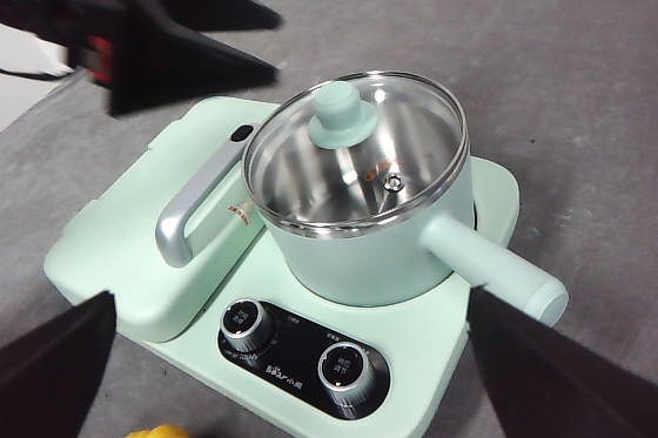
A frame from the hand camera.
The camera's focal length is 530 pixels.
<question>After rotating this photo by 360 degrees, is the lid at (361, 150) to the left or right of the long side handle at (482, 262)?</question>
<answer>left</answer>
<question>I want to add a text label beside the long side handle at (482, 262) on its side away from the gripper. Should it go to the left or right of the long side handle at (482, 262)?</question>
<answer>right</answer>
